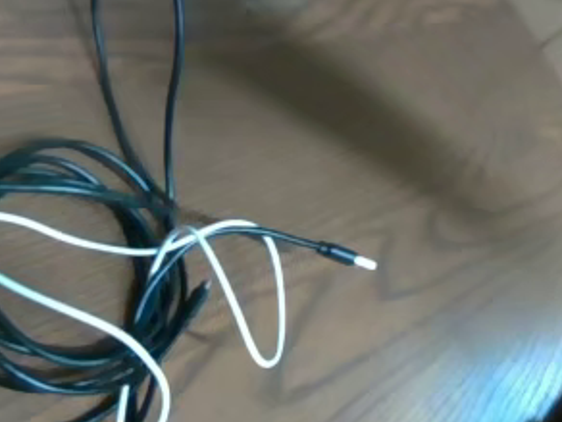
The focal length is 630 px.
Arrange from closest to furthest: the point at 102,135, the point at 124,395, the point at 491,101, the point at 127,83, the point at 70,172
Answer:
the point at 124,395
the point at 70,172
the point at 102,135
the point at 127,83
the point at 491,101

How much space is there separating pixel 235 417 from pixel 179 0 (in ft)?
1.00

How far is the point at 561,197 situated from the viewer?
2.440ft

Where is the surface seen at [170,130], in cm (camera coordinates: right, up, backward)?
(-7.3, 5.3, -41.3)

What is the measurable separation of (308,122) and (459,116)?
235 millimetres

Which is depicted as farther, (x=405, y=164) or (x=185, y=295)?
(x=405, y=164)

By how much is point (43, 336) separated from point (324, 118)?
12.00 inches

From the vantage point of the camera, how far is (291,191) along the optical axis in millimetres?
464

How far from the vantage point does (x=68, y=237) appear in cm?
33.5

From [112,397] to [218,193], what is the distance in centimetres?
15.8

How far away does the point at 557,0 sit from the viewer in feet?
2.88

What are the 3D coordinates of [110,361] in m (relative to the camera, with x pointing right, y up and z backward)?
(-0.088, -0.078, -0.316)

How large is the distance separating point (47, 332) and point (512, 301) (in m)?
0.43

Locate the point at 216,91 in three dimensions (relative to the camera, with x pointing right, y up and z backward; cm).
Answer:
(-4.8, 8.7, -46.2)

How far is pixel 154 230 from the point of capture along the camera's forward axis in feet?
1.22

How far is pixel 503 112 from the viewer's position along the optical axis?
0.75 m

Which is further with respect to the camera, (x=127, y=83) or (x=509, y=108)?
(x=509, y=108)

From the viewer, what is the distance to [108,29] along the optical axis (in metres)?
0.42

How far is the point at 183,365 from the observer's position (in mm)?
345

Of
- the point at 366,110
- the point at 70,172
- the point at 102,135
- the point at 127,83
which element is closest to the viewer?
the point at 70,172

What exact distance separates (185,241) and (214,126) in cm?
11.4

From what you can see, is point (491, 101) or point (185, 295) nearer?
point (185, 295)

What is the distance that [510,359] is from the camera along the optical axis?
1.768 ft
